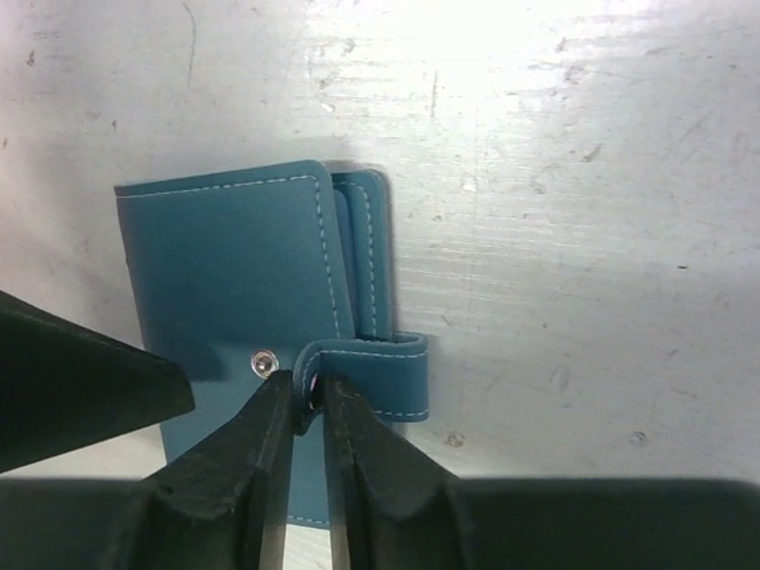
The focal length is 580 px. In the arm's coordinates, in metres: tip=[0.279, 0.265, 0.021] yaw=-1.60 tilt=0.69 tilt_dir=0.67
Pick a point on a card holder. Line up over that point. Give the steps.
Card holder: at (259, 257)
Where the gripper would land: (308, 384)
Error right in the picture ≈ -0.018 m
Error up in the picture ≈ 0.030 m
Picture right, in the arm's axes = (cos(yaw), sin(yaw)) = (cos(-1.60), sin(-1.60)) = (-0.029, -1.000)
Picture up, in the arm's axes = (-sin(yaw), cos(yaw)) = (1.000, -0.029)
Move = error right · picture right + error up · picture up = -0.018 · (-0.029, -1.000) + 0.030 · (1.000, -0.029) = (0.031, 0.017) m
New position = tip + move = (0.279, 0.265) + (0.031, 0.017) = (0.310, 0.282) m
Length of the move = √(0.031² + 0.017²) = 0.035 m
Lined up before the move (within 0.02 m)? 0.035 ≥ 0.02, so no
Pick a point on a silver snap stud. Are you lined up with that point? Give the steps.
Silver snap stud: at (267, 355)
Where the gripper would land: (308, 384)
Error right in the picture ≈ -0.016 m
Error up in the picture ≈ 0.003 m
Picture right, in the arm's axes = (cos(yaw), sin(yaw)) = (cos(-1.60), sin(-1.60)) = (-0.029, -1.000)
Picture up, in the arm's axes = (-sin(yaw), cos(yaw)) = (1.000, -0.029)
Move = error right · picture right + error up · picture up = -0.016 · (-0.029, -1.000) + 0.003 · (1.000, -0.029) = (0.003, 0.016) m
New position = tip + move = (0.279, 0.265) + (0.003, 0.016) = (0.282, 0.281) m
Length of the move = √(0.003² + 0.016²) = 0.016 m
Lined up (within 0.02 m)? 0.016 < 0.02, so yes
